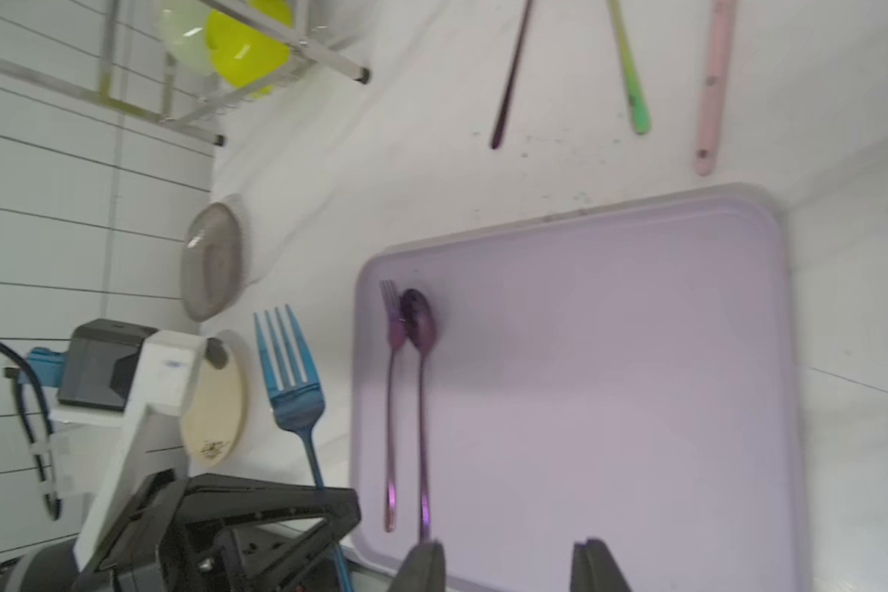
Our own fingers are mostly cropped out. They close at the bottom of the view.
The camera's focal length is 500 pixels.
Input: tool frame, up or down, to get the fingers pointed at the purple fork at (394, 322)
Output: down
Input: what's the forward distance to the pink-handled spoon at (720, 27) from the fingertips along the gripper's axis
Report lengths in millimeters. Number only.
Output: 318
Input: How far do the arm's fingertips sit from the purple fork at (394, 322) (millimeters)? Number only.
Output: 402
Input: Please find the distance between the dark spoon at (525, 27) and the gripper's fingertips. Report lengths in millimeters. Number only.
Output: 433
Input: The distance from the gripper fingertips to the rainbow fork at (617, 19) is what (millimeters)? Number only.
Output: 390
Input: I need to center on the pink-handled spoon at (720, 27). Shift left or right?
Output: right
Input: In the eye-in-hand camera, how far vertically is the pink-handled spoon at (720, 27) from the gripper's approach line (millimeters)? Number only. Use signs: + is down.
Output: -80
